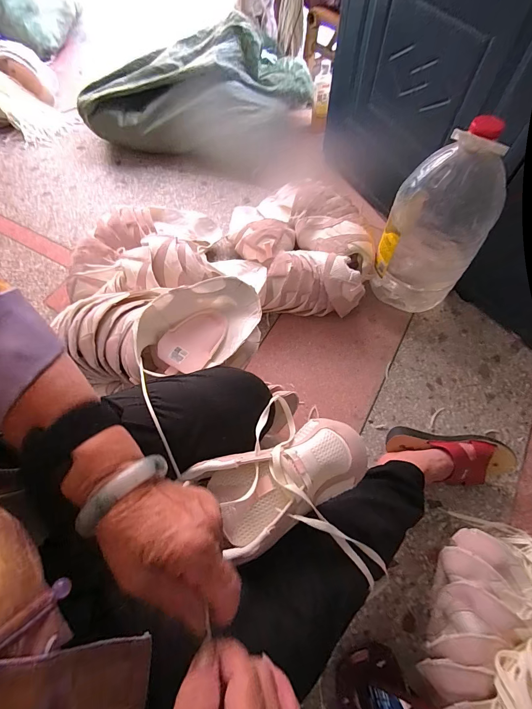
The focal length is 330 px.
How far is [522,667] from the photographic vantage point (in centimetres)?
41.8

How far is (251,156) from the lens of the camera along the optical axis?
3.858ft

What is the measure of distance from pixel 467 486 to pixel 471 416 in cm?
15.4

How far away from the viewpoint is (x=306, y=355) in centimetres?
82.2

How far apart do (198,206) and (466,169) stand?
772 millimetres

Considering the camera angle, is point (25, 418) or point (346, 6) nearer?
point (25, 418)

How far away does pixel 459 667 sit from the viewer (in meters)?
0.439

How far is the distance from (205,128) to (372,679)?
1410 mm

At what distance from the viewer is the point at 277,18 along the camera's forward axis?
1.217m

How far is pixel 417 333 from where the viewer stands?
837 millimetres

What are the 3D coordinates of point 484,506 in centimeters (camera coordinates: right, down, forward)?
(43.4, 30.2, 66.0)

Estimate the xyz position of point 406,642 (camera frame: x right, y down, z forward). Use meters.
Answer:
(0.239, 0.492, 0.565)

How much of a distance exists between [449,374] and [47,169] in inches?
56.21

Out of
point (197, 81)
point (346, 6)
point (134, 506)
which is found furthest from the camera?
point (197, 81)

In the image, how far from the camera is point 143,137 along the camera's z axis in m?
1.081

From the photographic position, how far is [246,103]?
1.069m

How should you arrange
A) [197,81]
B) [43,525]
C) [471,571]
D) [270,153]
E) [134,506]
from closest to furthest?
1. [134,506]
2. [43,525]
3. [471,571]
4. [197,81]
5. [270,153]

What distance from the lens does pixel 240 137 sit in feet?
3.702

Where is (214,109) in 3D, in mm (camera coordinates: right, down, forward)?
(-164, -783, 1064)

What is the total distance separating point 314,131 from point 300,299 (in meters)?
0.839

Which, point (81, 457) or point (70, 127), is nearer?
point (81, 457)

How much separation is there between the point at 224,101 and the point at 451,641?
1.394 metres

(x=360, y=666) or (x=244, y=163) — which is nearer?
(x=360, y=666)
